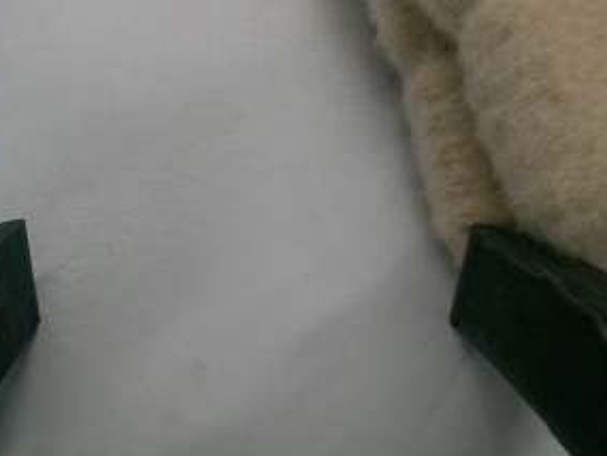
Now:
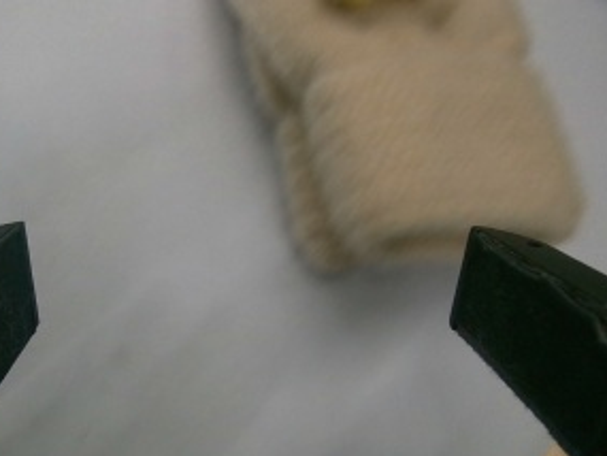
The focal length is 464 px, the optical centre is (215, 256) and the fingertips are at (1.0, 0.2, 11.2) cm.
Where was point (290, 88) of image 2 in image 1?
[436, 20]
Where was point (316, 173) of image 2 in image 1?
[478, 140]
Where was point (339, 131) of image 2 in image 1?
[528, 70]
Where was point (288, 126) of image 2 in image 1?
[426, 78]
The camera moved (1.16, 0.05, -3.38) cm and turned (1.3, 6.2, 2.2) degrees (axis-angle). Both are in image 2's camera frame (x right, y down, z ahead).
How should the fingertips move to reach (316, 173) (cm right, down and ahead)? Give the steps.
Same point in image 1: (478, 140)
Lens distortion: small
Without the rotation = (478, 140) rotated by (-1.3, -6.2, -2.2) degrees = (410, 148)
Disparity in x = 410 − 316 = 94 px
Pixels from centre = 410 − 215 = 195 px
Depth = (focal length × move right − pixels from centre × move ahead) ÷ disparity = (464 × 1.16 − 195 × (-3.38)) ÷ 94 = (538.24 − (-659.1)) ÷ 94 = 1197.34 ÷ 94 = 12.7 cm
Right of the camera = (x − centre x) × depth ÷ focal length = (316 − 215) × 12.7 ÷ 464 = 2.8 cm
Down from the camera = (y − centre y) × depth ÷ focal length = (173 − 256) × 12.7 ÷ 464 = -2.3 cm
Offset = (right, down, depth) − fingertips = (2.8, -2.3, 12.7) − (1.0, 0.2, 11.2) = (1.8, -2.5, 1.5) cm
Between the fingers? no
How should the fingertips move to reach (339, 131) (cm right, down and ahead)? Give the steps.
Same point in image 1: (528, 70)
Lens distortion: small
Without the rotation = (528, 70) rotated by (-1.3, -6.2, -2.2) degrees = (451, 83)
Disparity in x = 451 − 339 = 112 px
Pixels from centre = 451 − 215 = 236 px
Depth = (focal length × move right − pixels from centre × move ahead) ÷ disparity = (464 × 1.16 − 236 × (-3.38)) ÷ 112 = (538.24 − (-797.68)) ÷ 112 = 1335.92 ÷ 112 = 11.9 cm
Right of the camera = (x − centre x) × depth ÷ focal length = (339 − 215) × 11.9 ÷ 464 = 3.2 cm
Down from the camera = (y − centre y) × depth ÷ focal length = (131 − 256) × 11.9 ÷ 464 = -3.2 cm
Offset = (right, down, depth) − fingertips = (3.2, -3.2, 11.9) − (1.0, 0.2, 11.2) = (2.2, -3.4, 0.7) cm
Between the fingers? no
